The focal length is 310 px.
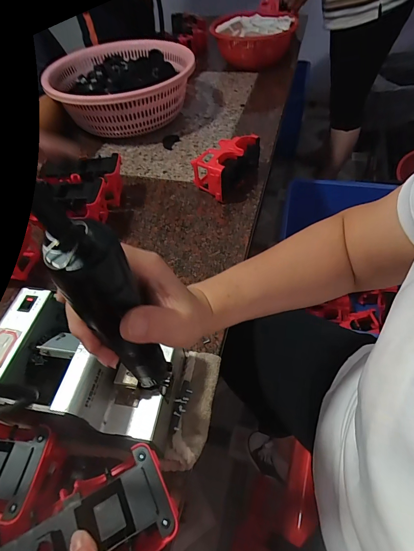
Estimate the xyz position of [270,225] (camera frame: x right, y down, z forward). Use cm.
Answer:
(30.6, -24.2, 151.2)

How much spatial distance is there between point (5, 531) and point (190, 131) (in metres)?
0.861

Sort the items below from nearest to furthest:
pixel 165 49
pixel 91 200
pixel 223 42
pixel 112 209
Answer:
pixel 91 200 → pixel 112 209 → pixel 165 49 → pixel 223 42

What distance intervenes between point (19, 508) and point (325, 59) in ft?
7.124

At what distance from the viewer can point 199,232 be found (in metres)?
0.606

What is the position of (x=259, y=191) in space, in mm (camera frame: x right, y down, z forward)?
(114, -181, 677)

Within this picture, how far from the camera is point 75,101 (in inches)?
28.45

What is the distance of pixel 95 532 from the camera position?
26.5 centimetres

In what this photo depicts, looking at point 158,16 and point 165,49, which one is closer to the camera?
point 165,49

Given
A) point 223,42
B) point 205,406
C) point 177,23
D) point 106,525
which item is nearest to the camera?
point 106,525

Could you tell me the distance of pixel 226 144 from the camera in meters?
0.694

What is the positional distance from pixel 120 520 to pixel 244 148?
2.034ft

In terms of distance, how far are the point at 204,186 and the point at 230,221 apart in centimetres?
11.9

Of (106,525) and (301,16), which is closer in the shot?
(106,525)

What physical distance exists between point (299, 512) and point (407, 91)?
187.3 centimetres

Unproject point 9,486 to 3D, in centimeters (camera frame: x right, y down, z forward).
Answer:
(-18.0, 19.3, 28.6)

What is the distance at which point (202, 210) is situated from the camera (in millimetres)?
648

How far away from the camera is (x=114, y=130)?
31.34 inches

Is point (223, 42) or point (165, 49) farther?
point (223, 42)

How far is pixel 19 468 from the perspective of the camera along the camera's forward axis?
29.5 centimetres

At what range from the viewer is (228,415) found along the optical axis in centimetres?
97.3

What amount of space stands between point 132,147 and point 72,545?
2.640 feet

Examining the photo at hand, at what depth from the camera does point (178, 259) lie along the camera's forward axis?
567 millimetres
